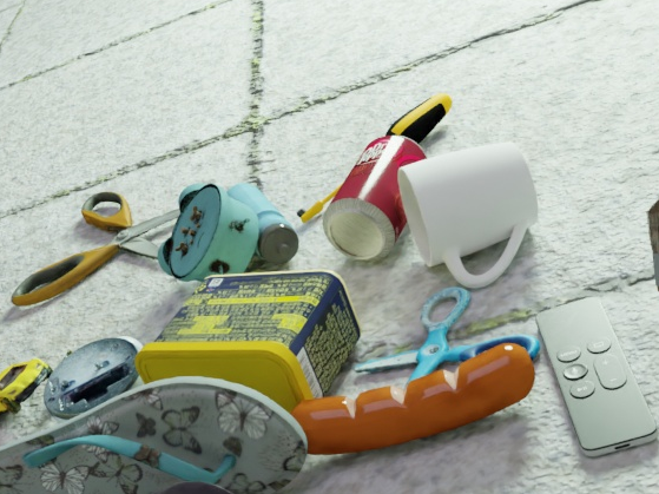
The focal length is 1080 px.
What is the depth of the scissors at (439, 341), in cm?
76.0
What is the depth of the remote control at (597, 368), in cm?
69.0
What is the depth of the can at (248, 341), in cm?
79.9
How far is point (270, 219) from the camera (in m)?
0.96
